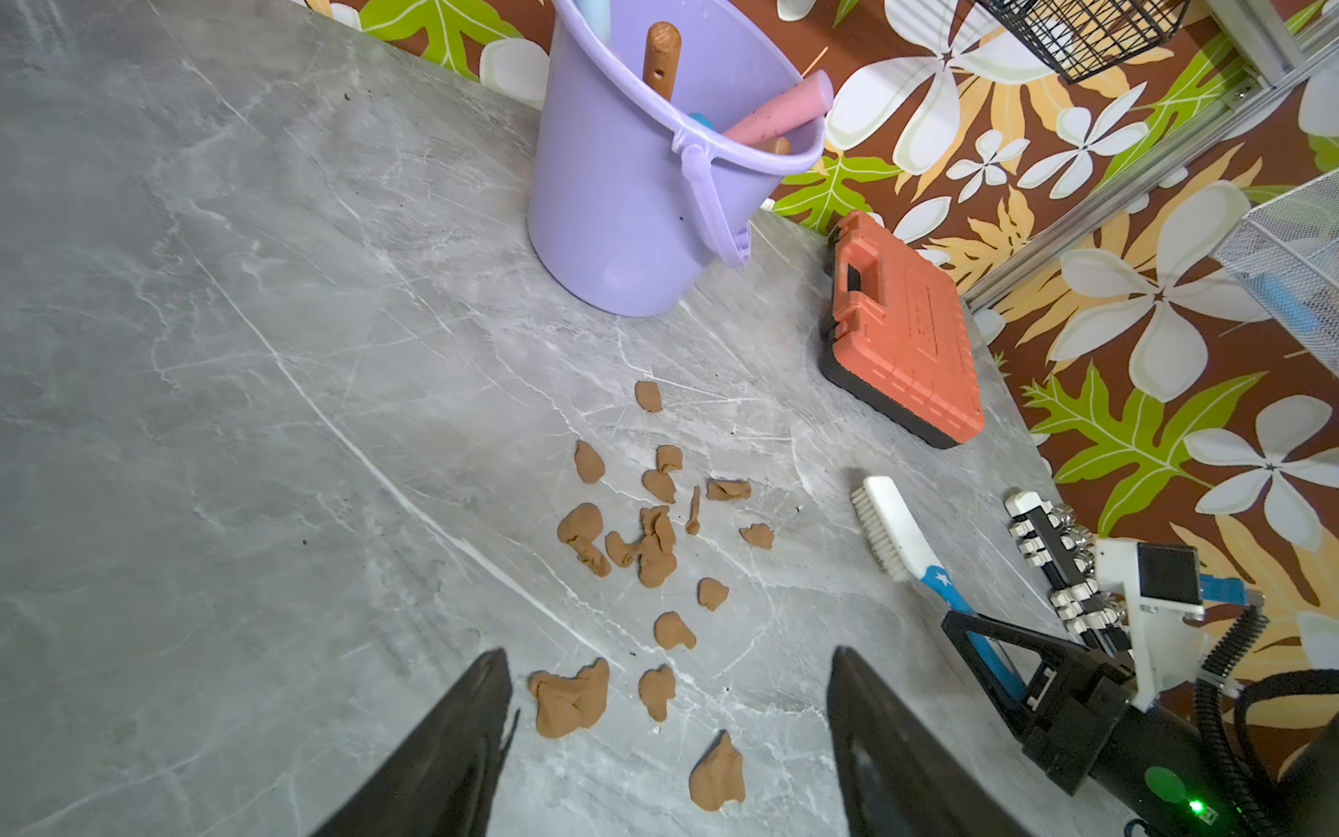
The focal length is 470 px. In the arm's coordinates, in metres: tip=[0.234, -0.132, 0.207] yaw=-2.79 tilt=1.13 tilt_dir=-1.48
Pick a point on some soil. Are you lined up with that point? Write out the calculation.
Soil: at (653, 536)
Spot straight below the gripper: (486, 725)
Gap right in the image ≈ 0.088 m
Gap up in the image ≈ 0.105 m
Image right, in the arm's axes = (cos(yaw), sin(yaw)) = (cos(-2.79), sin(-2.79)) = (-0.939, -0.344)
Image up, in the arm's axes = (-sin(yaw), cos(yaw)) = (0.344, -0.939)
Move = gap right · image right + gap up · image up = 0.088 · (-0.939, -0.344) + 0.105 · (0.344, -0.939) = (-0.047, -0.129) m
Goal = tip + move = (0.234, -0.132) + (-0.047, -0.129) = (0.187, -0.261) m
Distance to move = √((-0.047)² + (-0.129)²) = 0.137 m
Lined up (within 0.02 m)? 0.137 ≥ 0.02, so no
